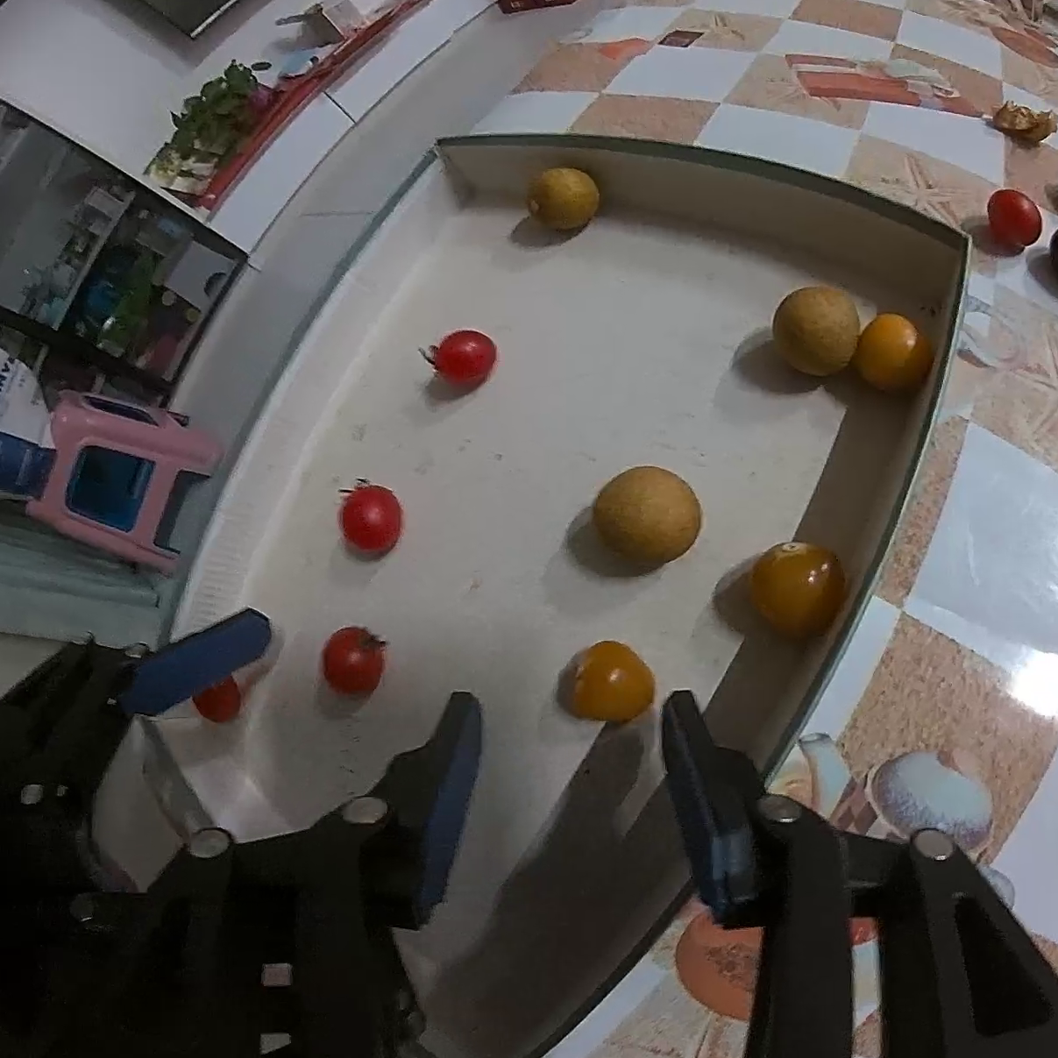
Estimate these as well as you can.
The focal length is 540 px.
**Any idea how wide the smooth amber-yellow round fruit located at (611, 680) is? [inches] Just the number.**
0.8

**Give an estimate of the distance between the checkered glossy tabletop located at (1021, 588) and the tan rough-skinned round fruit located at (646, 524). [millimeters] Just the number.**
110

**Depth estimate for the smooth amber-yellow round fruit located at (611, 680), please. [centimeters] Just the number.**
12.9

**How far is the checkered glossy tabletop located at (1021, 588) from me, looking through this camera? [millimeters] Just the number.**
111

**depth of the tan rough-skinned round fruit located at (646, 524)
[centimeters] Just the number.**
12.5

